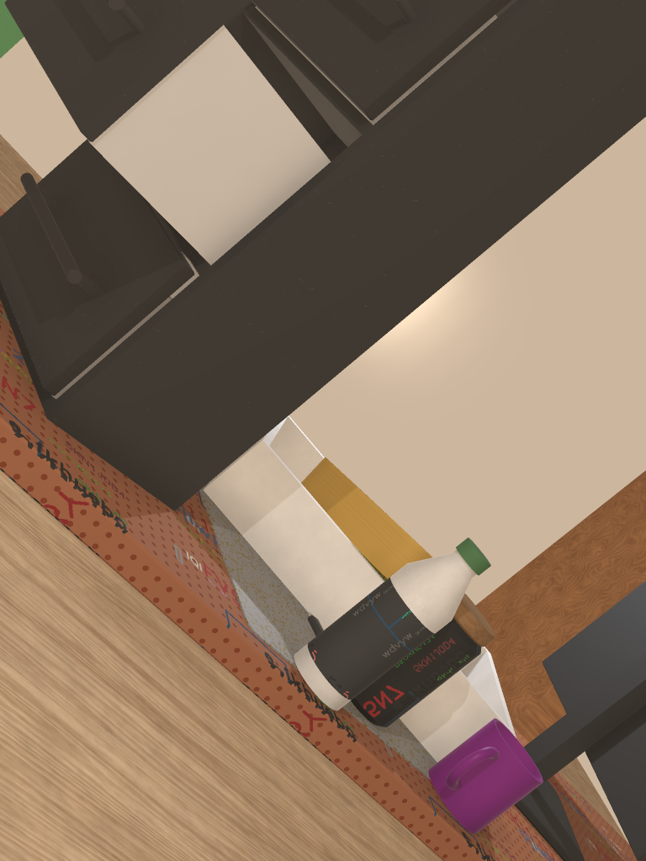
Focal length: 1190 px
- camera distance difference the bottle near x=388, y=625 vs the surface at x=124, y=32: 15 cm
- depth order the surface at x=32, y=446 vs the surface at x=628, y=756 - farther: the surface at x=628, y=756
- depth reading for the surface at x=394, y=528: 118 cm
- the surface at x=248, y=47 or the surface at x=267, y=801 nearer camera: the surface at x=248, y=47
